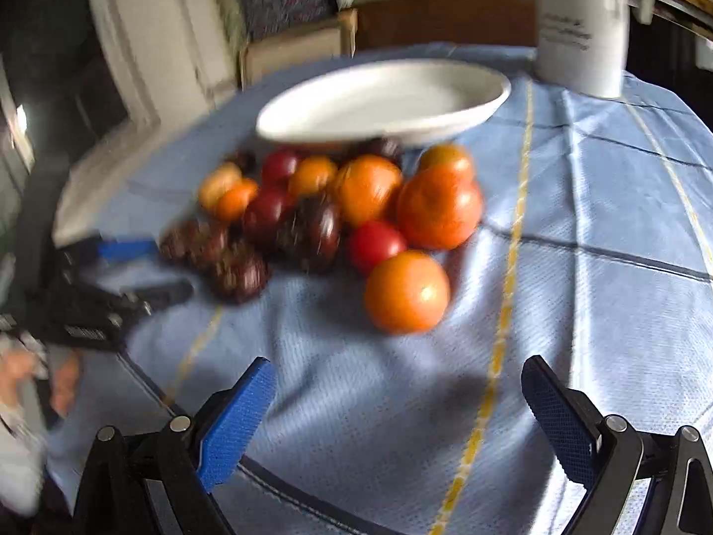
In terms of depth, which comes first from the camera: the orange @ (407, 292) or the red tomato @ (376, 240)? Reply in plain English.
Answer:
The orange.
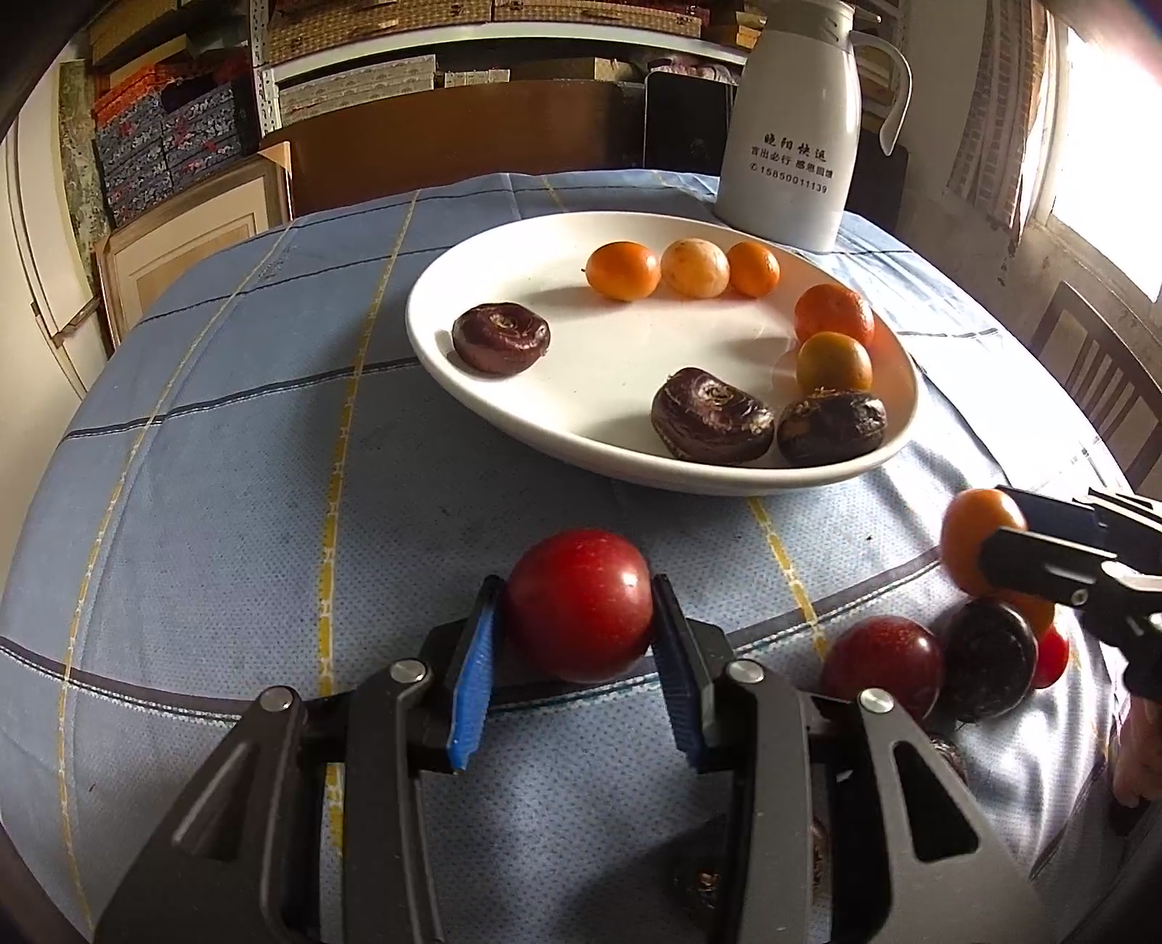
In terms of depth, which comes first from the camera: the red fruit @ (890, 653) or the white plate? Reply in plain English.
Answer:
The red fruit.
